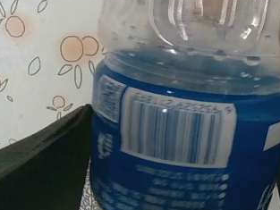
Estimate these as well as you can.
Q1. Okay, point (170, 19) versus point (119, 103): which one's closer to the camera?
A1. point (119, 103)

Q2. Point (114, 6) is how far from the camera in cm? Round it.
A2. ~14 centimeters

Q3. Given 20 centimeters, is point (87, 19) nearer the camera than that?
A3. yes

